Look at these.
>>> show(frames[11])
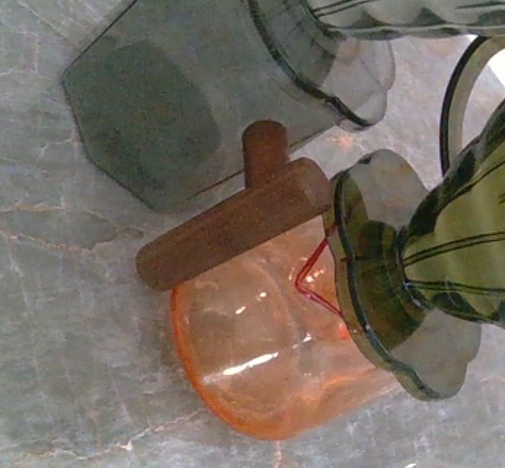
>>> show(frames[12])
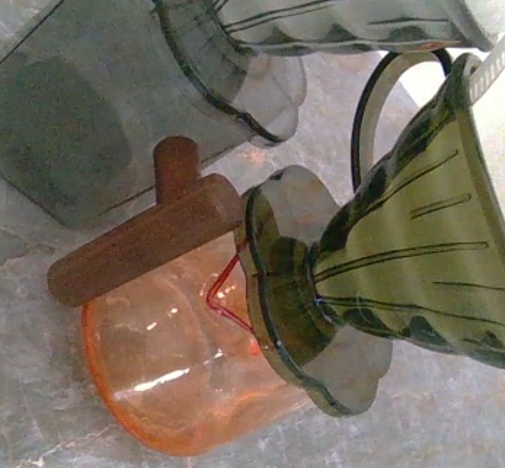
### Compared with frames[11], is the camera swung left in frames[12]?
No.

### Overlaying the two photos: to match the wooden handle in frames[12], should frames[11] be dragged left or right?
Left.

